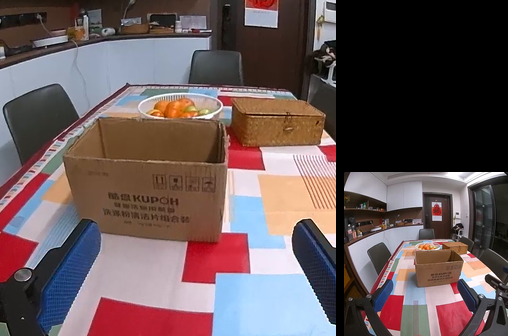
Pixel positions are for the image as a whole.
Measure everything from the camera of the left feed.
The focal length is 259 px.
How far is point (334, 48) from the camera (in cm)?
199.5
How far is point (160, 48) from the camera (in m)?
2.042
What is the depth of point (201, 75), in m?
1.827
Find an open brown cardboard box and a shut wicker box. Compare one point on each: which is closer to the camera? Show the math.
Open brown cardboard box: pixel (147, 193), depth ≈ 34.7 cm
Shut wicker box: pixel (276, 122), depth ≈ 66.8 cm
Compare the depths: 34.7 < 66.8
Closer: open brown cardboard box
